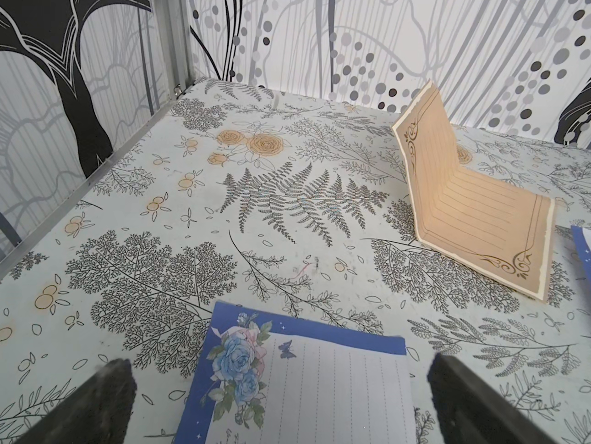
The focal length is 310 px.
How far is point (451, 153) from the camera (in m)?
0.323
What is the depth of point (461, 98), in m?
0.415
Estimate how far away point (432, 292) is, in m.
0.228
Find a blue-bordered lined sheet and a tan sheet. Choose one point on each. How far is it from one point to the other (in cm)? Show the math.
Blue-bordered lined sheet: pixel (300, 395), depth ≈ 17.5 cm
Tan sheet: pixel (483, 221), depth ≈ 28.2 cm
Difference in the image plane ≈ 19.4 cm
Depth difference = 28.2 - 17.5 = 10.7 cm
Distance = sqrt(difference in the image plane^2 + depth difference^2) = sqrt(19.4^2 + 10.7^2) = 22.2 cm
